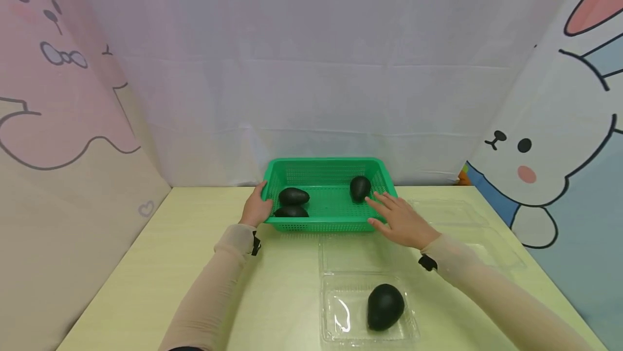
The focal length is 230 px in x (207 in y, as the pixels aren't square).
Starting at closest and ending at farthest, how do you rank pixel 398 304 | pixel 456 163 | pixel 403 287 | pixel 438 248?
pixel 438 248
pixel 398 304
pixel 403 287
pixel 456 163

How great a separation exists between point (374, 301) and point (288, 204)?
32.2cm

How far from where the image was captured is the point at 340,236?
0.61 meters

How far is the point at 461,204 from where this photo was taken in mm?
681

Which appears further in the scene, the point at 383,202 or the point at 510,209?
the point at 510,209

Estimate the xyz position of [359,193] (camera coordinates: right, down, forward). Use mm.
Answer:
(136, 58, 684)

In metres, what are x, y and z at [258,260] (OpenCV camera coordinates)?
(-0.129, 0.223, 0.551)

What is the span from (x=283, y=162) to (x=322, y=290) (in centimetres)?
39.7

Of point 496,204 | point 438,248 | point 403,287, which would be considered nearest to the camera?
point 438,248

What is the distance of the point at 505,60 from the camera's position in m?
0.53

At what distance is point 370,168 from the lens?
0.71 meters

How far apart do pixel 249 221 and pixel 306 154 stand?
29.4 cm

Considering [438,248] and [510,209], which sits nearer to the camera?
[438,248]

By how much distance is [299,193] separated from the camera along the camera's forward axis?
2.132 ft

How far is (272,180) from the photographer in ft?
2.18

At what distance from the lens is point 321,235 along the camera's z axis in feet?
1.99

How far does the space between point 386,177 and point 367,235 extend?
0.586 feet

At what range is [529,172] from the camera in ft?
1.84

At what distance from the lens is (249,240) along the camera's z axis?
1.514 ft

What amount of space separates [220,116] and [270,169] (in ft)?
0.67

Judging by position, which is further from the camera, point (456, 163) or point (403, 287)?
point (456, 163)

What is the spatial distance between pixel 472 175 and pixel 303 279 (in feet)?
2.07

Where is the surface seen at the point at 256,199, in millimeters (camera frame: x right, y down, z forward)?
(-134, 64, 550)
